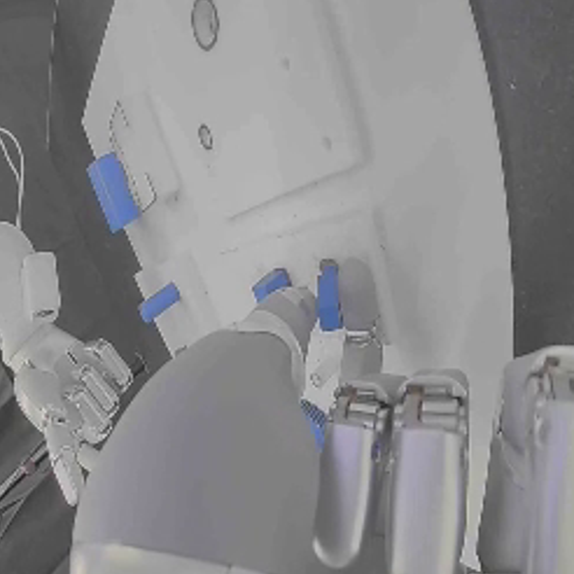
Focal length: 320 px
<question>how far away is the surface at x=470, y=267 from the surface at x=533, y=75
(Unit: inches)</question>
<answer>2.3 inches</answer>
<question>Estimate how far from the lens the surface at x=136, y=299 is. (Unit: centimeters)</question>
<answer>47.8 centimeters</answer>
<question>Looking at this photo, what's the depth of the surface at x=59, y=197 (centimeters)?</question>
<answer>86.3 centimeters</answer>
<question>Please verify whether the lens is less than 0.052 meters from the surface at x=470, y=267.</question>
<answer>no</answer>
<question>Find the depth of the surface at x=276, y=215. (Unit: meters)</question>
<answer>0.169 meters</answer>
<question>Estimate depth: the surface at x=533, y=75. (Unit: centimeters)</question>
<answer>7.4 centimeters</answer>
